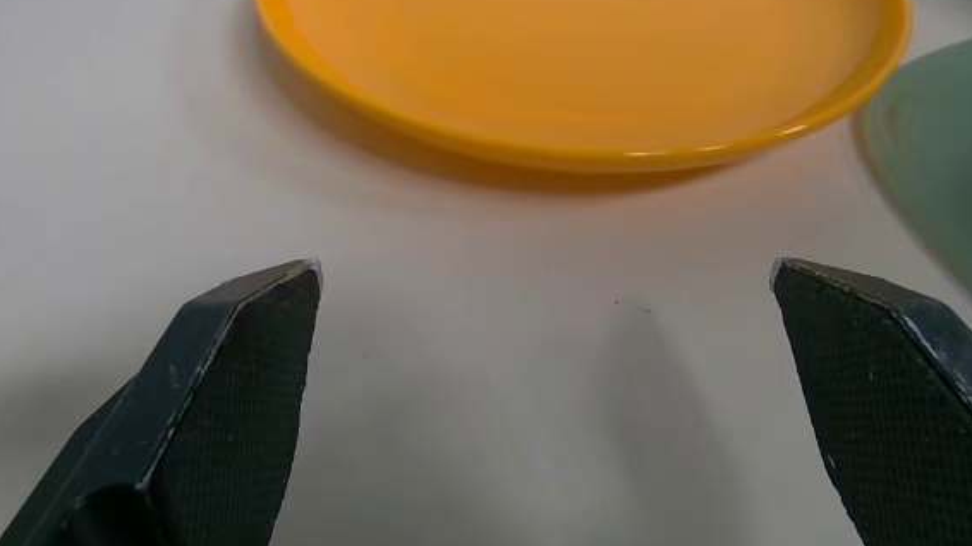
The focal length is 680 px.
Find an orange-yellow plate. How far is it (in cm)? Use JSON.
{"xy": [581, 0], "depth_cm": 22.9}
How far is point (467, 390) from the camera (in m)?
0.129
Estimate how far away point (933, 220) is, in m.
0.162
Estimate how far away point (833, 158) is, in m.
0.180
